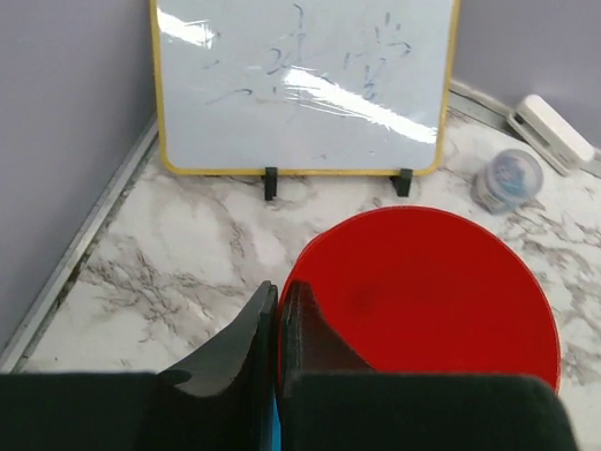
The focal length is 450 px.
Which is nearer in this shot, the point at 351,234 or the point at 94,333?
the point at 351,234

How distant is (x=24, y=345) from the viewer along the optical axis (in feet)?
1.494

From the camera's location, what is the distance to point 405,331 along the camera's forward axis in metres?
0.171

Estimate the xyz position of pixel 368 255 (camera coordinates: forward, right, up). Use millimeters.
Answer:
(163, 25, -11)

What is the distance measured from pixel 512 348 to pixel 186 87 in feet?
1.287

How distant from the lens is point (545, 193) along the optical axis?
53.4 centimetres

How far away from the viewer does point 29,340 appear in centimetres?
45.6

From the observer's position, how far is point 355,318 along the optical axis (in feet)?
0.570

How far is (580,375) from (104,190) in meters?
0.563

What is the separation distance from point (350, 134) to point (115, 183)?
26.7cm

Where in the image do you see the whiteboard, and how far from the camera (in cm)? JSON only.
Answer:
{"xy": [302, 61], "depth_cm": 45.2}

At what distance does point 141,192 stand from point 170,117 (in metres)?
0.092

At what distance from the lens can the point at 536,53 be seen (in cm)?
48.6

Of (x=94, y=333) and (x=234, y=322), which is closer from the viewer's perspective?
(x=234, y=322)

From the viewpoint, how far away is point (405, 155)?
0.488 m

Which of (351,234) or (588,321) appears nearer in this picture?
(351,234)

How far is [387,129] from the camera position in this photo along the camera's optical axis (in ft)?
1.572

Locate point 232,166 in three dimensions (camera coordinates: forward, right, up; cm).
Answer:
(47.4, -7.1, 6.1)
